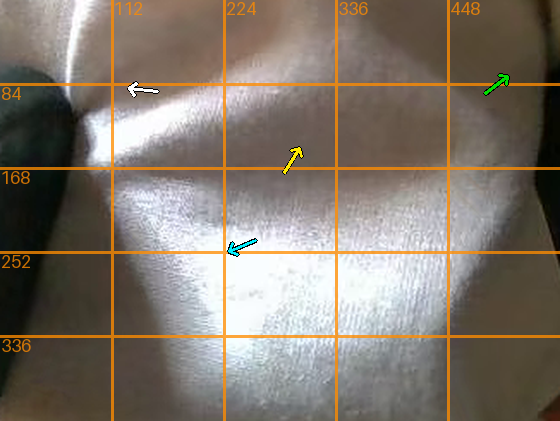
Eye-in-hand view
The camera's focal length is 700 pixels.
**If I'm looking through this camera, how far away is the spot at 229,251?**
0.085 metres

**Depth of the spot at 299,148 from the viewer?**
0.079 metres

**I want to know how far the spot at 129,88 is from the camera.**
0.084 metres

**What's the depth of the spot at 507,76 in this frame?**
0.079 metres

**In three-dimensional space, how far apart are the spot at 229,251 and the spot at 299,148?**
0.016 metres

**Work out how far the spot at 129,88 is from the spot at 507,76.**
0.045 metres

